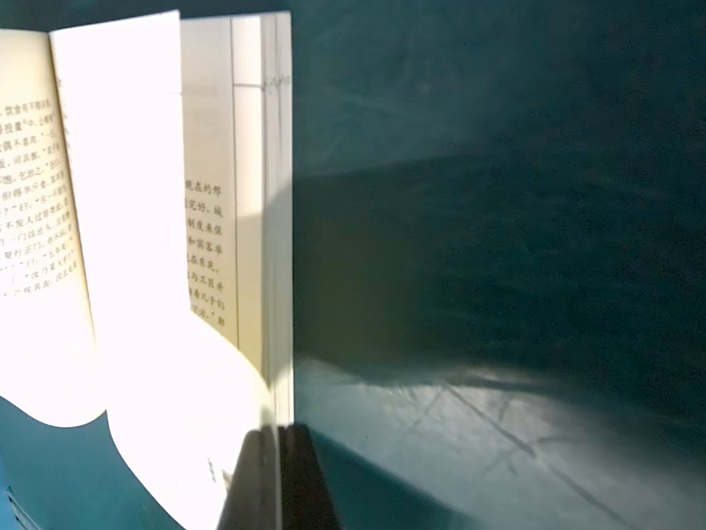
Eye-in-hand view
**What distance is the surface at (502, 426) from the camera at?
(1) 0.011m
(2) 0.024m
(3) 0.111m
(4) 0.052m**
3

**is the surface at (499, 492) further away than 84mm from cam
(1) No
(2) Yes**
2

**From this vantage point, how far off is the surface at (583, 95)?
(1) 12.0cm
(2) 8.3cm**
2

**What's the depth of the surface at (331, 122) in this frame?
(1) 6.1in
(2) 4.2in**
2

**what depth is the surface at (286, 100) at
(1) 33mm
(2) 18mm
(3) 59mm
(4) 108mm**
4

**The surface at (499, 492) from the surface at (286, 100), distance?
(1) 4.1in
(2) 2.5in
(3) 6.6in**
1

